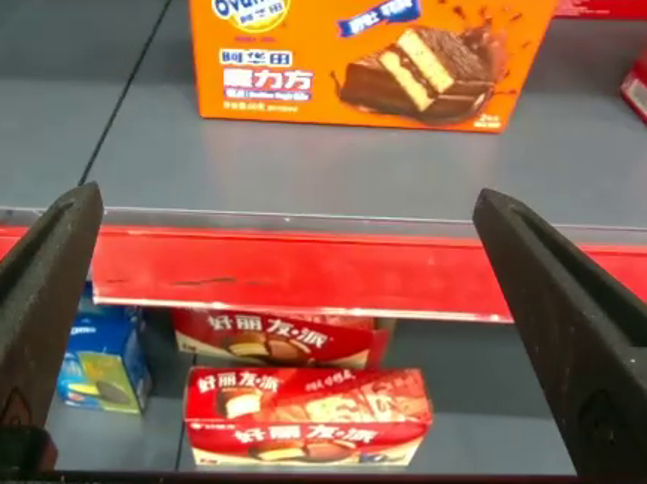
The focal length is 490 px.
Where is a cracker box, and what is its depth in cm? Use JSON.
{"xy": [316, 417], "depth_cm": 47.0}
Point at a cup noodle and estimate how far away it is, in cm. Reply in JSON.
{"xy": [251, 337], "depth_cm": 57.7}
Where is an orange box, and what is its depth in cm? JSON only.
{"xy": [380, 36], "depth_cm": 25.3}
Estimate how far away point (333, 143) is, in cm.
27.9
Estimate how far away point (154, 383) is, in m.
0.584
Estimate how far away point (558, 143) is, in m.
0.275
